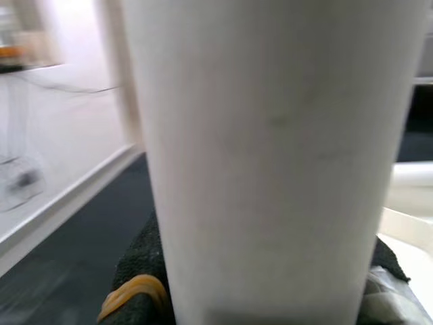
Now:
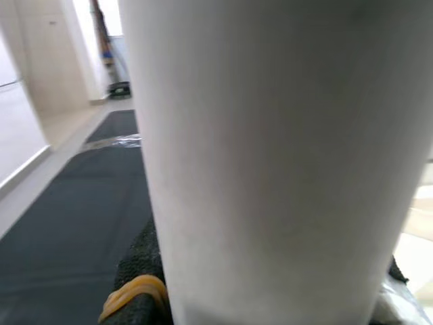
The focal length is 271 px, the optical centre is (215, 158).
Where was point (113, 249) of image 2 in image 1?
hidden
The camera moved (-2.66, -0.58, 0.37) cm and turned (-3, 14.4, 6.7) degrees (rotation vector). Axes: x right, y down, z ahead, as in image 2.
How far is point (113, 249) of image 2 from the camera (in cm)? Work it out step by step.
In image 1: hidden, so can't triangulate
Depth by eye ≈ 28.6 cm
